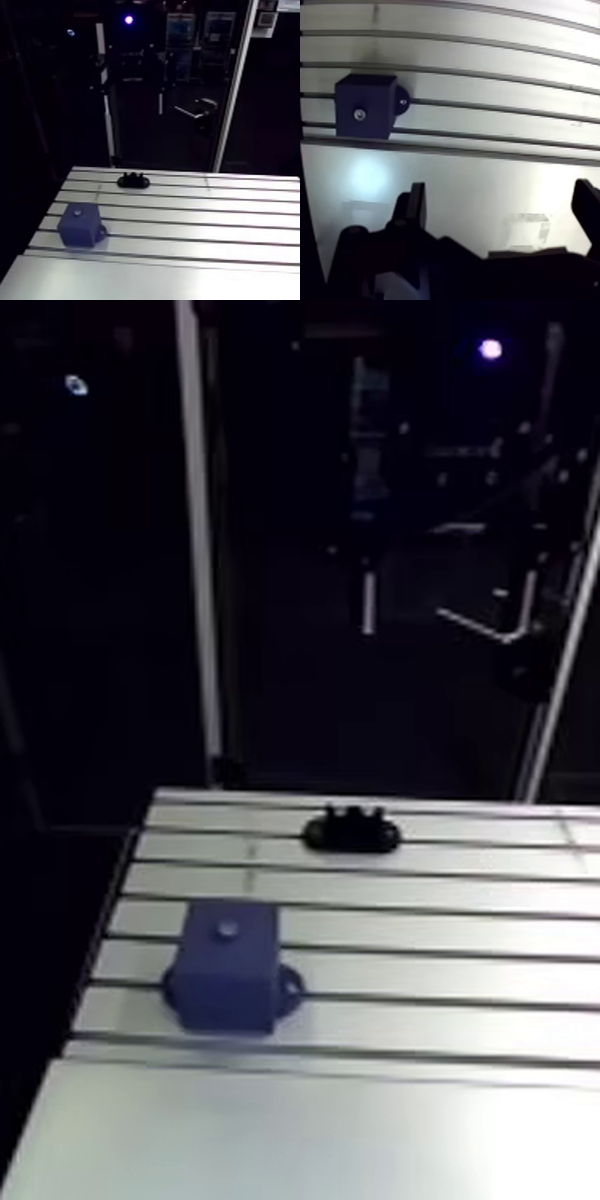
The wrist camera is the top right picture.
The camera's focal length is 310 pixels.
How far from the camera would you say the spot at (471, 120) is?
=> about 18.8 inches
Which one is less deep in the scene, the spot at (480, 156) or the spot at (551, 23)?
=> the spot at (551, 23)
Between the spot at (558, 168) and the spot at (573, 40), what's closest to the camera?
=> the spot at (573, 40)
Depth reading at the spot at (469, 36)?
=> about 16.8 inches
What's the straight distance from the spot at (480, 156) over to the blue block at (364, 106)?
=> about 8.0 inches
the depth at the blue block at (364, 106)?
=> about 15.4 inches
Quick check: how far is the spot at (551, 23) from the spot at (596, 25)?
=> about 3.0 inches
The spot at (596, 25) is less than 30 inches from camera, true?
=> yes
